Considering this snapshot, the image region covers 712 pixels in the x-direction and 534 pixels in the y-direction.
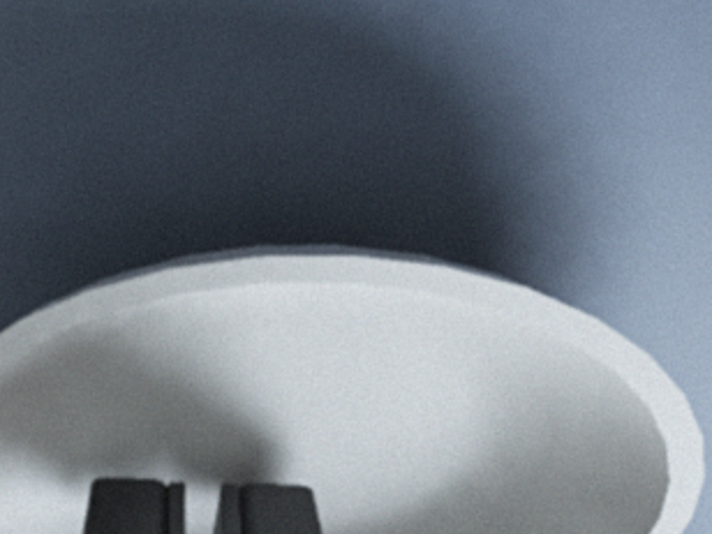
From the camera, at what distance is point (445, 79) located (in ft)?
0.30

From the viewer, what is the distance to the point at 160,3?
0.268 ft

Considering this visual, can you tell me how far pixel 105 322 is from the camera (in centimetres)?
9.8

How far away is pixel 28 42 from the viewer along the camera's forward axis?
82mm

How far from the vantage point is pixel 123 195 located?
0.10 meters
